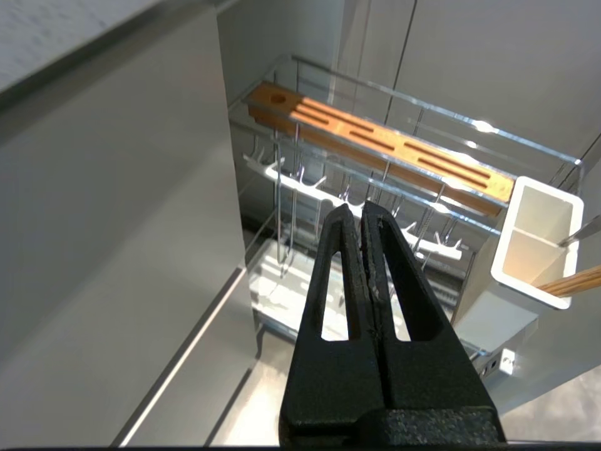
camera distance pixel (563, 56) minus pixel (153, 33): 255 mm
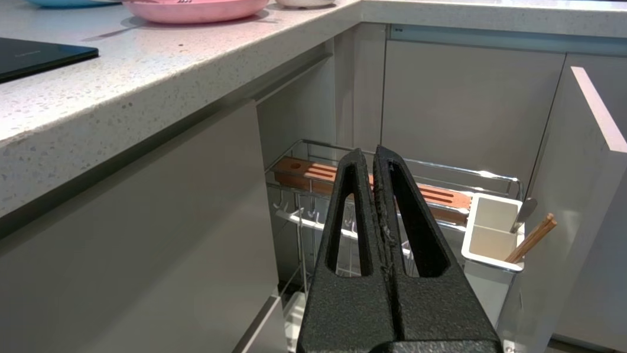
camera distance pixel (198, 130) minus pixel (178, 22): -92 mm
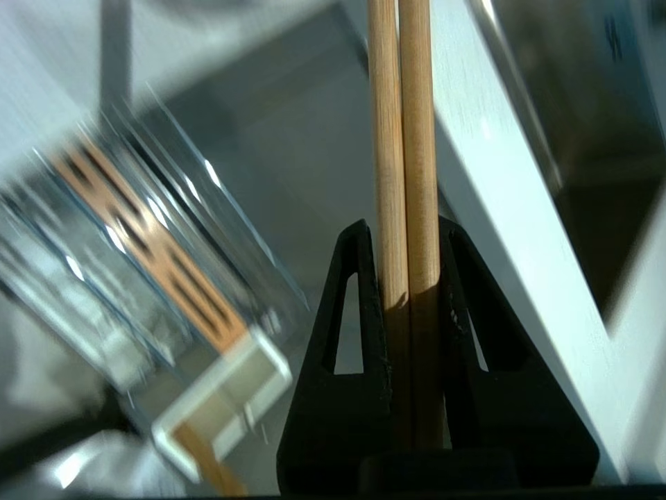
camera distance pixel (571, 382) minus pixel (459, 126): 81 mm
